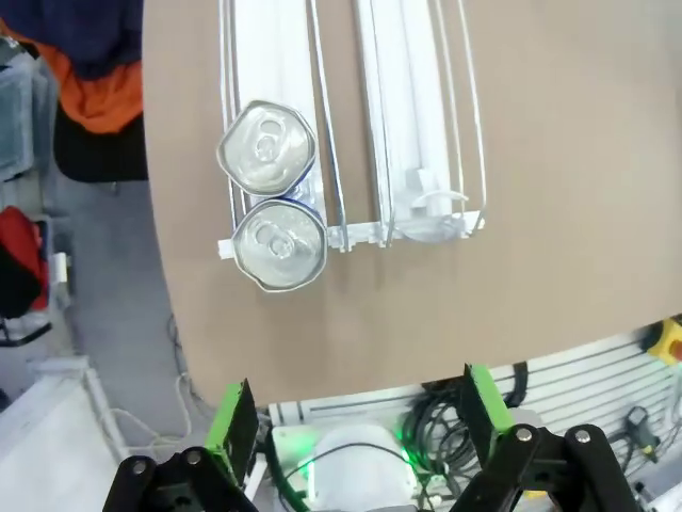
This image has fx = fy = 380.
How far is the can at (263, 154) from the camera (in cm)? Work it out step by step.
Physical size ≈ 5.0 cm
Edges: (240, 186), (297, 111)
Apparent size = √((297 - 240)² + (186 - 111)²) = 94 px
Distance from the camera = focal length · physical size / apparent size = 380 · 5.0 / 94 = 20.2 cm
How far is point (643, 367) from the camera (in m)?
0.601
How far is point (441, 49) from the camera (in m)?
0.316
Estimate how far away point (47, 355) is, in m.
1.264
